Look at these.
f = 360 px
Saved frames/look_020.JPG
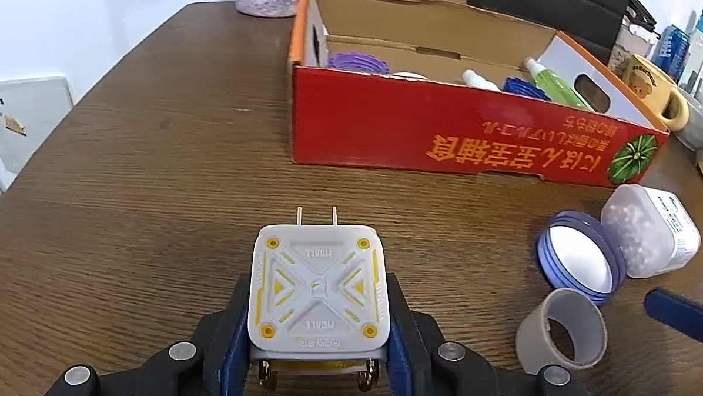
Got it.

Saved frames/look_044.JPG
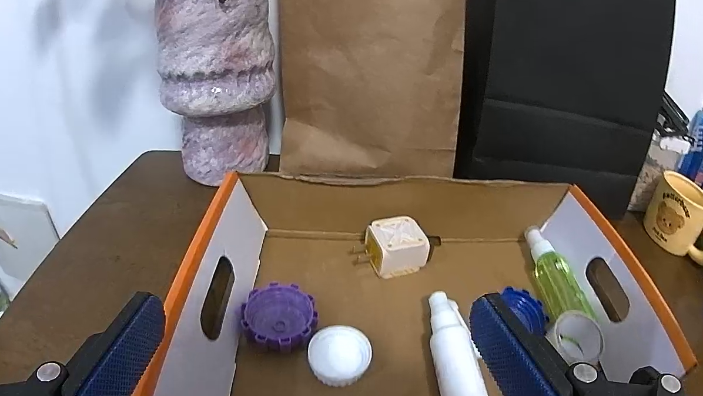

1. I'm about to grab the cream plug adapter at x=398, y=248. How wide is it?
53 mm
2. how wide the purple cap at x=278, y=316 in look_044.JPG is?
52 mm
